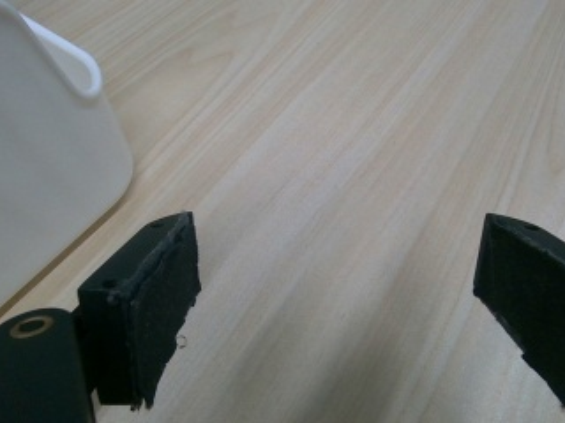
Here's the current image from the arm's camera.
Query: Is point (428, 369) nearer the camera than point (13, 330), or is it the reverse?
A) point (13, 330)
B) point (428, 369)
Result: A
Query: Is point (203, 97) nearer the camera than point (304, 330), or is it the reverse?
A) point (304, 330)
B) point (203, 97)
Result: A
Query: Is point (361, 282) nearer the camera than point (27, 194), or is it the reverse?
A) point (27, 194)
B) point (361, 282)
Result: A
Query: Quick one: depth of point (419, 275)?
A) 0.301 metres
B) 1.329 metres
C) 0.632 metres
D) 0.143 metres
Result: D
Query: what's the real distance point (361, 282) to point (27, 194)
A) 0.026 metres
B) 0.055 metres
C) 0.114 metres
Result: C
